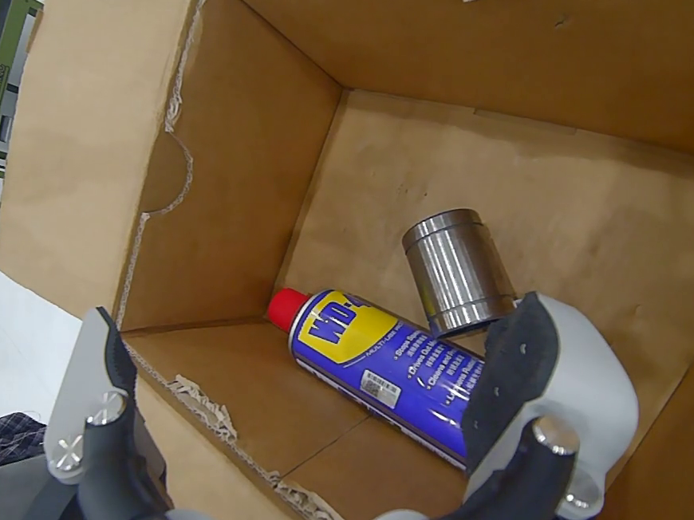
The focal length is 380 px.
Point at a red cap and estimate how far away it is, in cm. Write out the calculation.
Location: (287, 303)
Opposite edges: (274, 324), (295, 289)
Size in pixels = √((295 − 274)² + (324 − 289)²) = 41 px
Real size ≈ 3.2 cm
Distance = focal length × real size / size in pixels = 380 × 3.2 / 41 = 29.7 cm
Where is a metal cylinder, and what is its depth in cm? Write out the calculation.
Location: (464, 288)
Opposite edges: (440, 213), (477, 328)
Size in pixels = √((477 − 440)² + (328 − 213)²) = 121 px
Real size ≈ 7.2 cm
Distance = focal length × real size / size in pixels = 380 × 7.2 / 121 = 22.6 cm
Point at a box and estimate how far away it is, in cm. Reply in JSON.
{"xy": [609, 72], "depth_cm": 15.4}
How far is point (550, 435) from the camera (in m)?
0.067
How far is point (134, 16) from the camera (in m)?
0.210
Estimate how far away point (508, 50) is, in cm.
17.1
